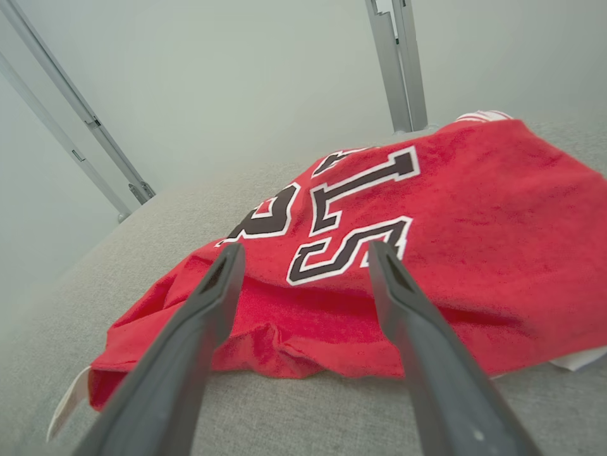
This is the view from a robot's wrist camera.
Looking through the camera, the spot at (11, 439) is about 24 cm away.
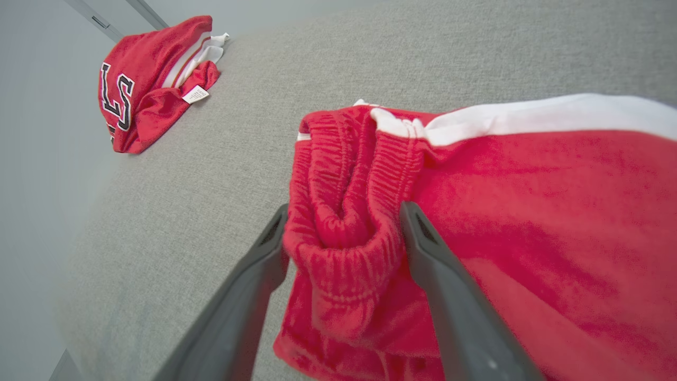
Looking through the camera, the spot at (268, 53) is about 31 cm away.
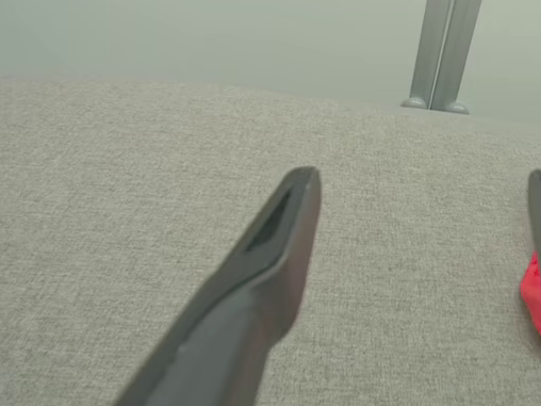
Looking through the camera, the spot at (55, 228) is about 30 cm away.
